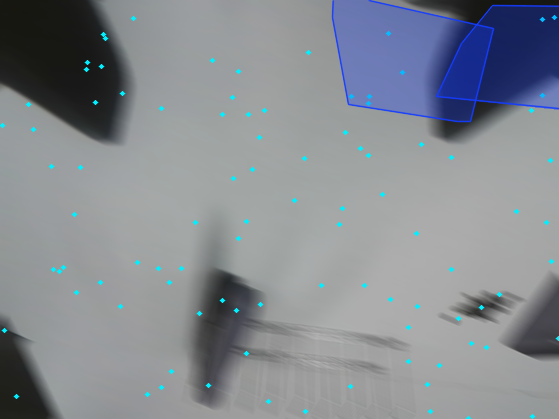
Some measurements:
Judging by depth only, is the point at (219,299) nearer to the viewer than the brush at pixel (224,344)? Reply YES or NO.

NO

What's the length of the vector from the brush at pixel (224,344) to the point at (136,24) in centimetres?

31.0 centimetres

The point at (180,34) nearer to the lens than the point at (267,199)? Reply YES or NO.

YES

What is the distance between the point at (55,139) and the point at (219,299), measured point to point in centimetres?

25.8 centimetres

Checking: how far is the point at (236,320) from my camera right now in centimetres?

40.6 centimetres

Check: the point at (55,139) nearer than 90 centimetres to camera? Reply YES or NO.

YES

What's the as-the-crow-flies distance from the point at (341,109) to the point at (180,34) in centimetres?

15.0 centimetres

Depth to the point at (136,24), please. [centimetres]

35.0 centimetres

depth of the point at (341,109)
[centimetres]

39.6 centimetres

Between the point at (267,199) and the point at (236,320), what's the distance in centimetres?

13.8 centimetres

